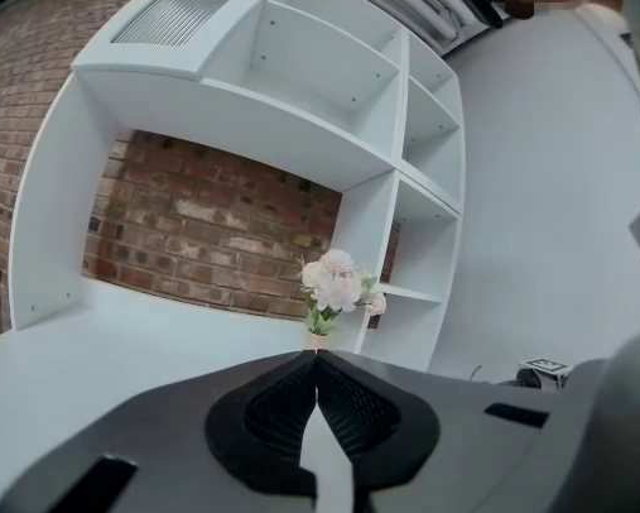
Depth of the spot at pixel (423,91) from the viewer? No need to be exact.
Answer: Roughly 42 centimeters.
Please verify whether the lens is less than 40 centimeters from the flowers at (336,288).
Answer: yep
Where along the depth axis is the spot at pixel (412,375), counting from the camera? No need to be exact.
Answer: Estimated at 7 centimeters.
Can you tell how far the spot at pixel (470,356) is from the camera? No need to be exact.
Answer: About 56 centimeters from the camera.
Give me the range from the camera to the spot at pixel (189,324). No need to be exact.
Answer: Somewhere near 42 centimeters.
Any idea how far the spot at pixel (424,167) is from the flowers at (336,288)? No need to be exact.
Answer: Around 61 centimeters, point to point.
